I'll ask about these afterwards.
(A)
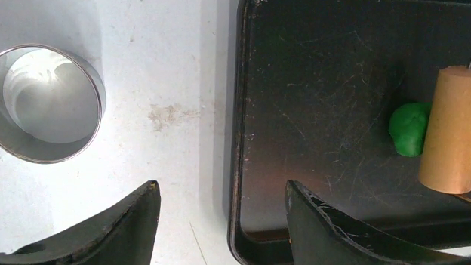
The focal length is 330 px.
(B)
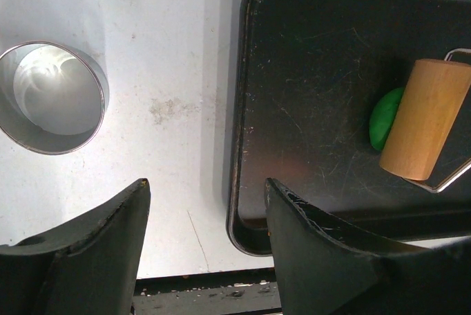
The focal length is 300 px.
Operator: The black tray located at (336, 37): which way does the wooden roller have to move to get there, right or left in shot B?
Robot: left
